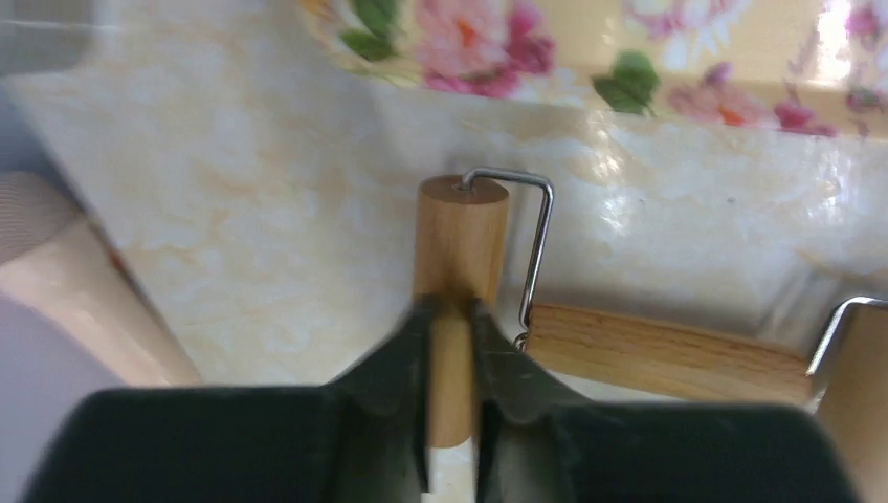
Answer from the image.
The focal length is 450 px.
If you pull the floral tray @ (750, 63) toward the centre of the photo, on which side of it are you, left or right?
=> left
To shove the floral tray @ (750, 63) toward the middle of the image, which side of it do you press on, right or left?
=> right
